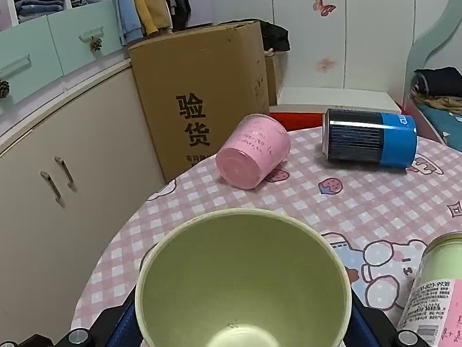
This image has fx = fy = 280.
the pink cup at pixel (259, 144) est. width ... 5.7 cm
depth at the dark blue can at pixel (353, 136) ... 27.7 cm
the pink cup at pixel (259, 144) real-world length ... 8.7 cm
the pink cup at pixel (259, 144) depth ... 28.0 cm
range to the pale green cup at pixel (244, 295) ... 14.7 cm
